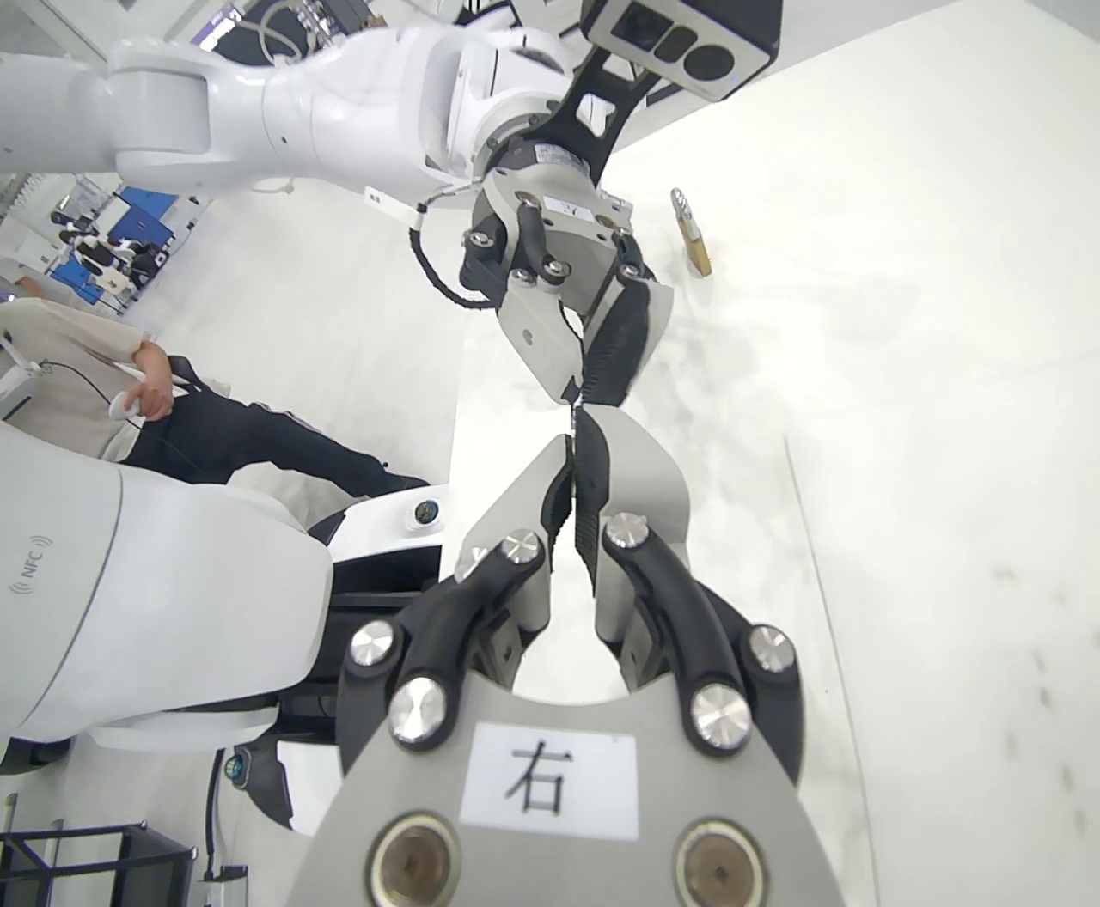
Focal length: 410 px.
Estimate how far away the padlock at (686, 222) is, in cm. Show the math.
True span ≈ 7.1 cm
Endpoints: (675, 188), (705, 276)
Apparent span = √((705 - 675)² + (276 - 188)²) = 93 px
Distance from the camera = focal length × true span / apparent span = 410 × 7.1 / 93 = 31.3 cm
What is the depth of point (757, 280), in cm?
29.5
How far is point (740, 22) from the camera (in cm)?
12.8
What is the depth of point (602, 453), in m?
0.106
